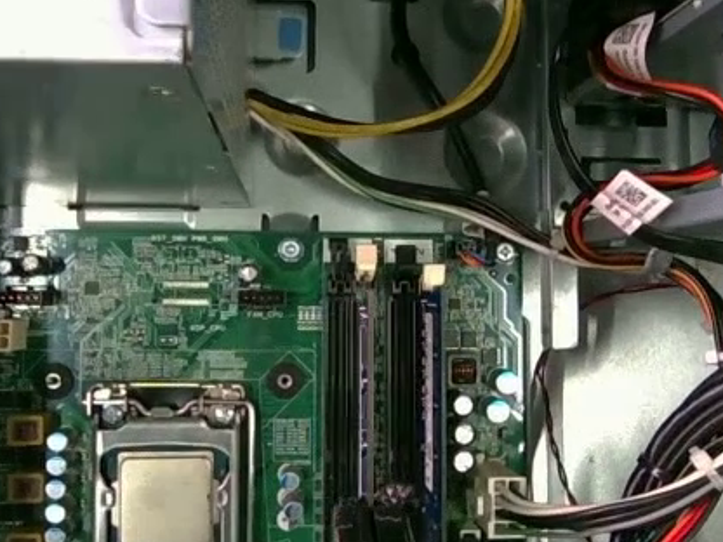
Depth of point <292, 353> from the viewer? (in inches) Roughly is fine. 9
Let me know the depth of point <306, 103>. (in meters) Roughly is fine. 0.24
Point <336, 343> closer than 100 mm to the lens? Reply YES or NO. NO
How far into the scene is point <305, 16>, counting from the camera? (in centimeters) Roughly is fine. 24
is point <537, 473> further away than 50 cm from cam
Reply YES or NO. NO
